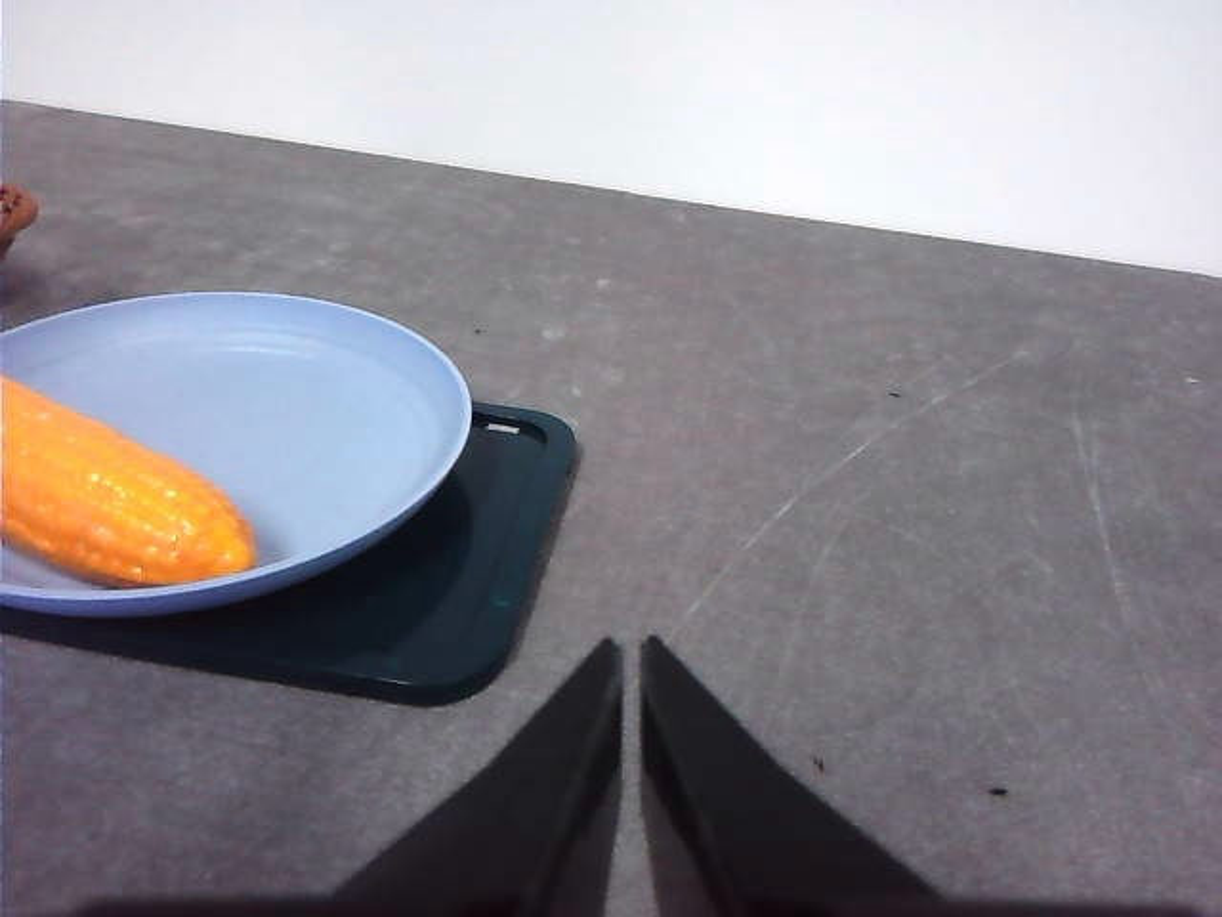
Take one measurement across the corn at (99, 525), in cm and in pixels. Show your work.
Real span ≈ 4.3 cm
Endpoints: (76, 573), (138, 446)
Span in the image = √((138 − 76)² + (573 − 446)²) = 141 px
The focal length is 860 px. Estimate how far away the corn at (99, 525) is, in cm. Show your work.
Depth = focal length × real span / span in the image = 860 × 4.3 / 141 = 26.2 cm
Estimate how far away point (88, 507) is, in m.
0.26
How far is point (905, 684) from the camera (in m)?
0.29
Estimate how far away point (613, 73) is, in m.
0.67
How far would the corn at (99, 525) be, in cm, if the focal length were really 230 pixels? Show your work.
Depth = focal length × real span / span in the image = 230 × 4.3 / 141 = 7.0 cm
